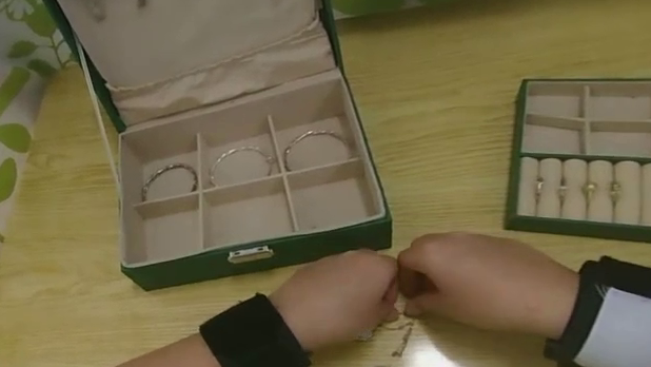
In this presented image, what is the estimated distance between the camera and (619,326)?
0.322 meters

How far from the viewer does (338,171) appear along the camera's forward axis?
50.7cm

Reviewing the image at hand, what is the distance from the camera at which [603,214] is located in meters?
0.462

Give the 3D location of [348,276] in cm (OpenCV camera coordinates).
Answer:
(1.5, 7.2, 37.6)

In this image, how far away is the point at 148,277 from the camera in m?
0.463

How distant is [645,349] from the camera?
316mm

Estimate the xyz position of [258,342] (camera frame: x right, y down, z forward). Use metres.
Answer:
(-0.039, 0.109, 0.318)

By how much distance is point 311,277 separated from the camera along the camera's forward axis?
0.373m

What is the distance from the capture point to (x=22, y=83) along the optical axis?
1.940ft

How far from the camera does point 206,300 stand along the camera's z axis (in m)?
0.464

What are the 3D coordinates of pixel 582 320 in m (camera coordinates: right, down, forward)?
(0.139, 0.087, 0.332)

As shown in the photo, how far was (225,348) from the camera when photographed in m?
0.315
